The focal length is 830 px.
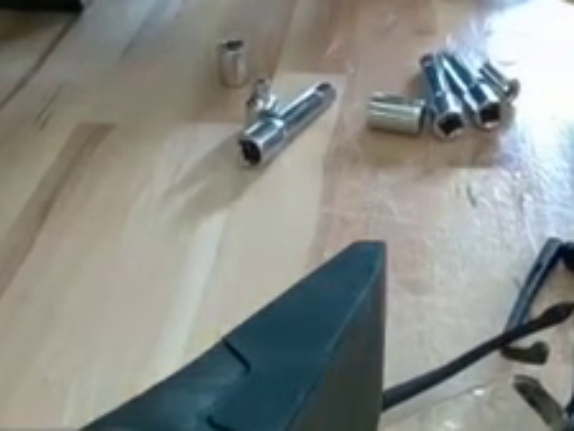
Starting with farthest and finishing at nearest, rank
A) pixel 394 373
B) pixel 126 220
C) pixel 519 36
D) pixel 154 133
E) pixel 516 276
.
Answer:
pixel 519 36 → pixel 154 133 → pixel 126 220 → pixel 516 276 → pixel 394 373

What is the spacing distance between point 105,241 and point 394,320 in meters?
0.124

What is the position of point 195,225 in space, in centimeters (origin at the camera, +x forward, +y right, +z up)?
(35.6, -3.7, -0.4)

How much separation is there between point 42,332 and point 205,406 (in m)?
0.262

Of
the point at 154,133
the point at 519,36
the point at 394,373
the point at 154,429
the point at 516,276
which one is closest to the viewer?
the point at 154,429

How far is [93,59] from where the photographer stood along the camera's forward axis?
0.469 m

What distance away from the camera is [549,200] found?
0.357m

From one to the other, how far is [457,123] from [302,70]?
0.100 metres

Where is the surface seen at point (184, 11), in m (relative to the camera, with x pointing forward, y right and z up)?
(0.510, -0.061, 0.125)

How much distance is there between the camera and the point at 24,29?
1.634ft

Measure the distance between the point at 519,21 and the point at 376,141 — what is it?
0.519ft

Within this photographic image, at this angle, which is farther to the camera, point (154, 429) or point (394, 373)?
point (394, 373)

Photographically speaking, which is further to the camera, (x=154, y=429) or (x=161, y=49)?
(x=161, y=49)

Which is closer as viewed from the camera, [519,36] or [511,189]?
[511,189]

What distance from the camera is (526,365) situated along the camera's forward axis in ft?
0.944

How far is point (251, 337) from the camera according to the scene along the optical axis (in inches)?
3.11

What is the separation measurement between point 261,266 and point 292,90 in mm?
132

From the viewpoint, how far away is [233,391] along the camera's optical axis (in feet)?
0.227

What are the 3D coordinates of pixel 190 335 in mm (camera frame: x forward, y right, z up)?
(310, -33, -42)

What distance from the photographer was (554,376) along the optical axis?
0.283 metres

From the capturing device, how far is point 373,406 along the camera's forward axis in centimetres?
9.7

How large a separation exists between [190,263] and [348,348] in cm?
26.0

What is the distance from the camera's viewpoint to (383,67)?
17.71 inches
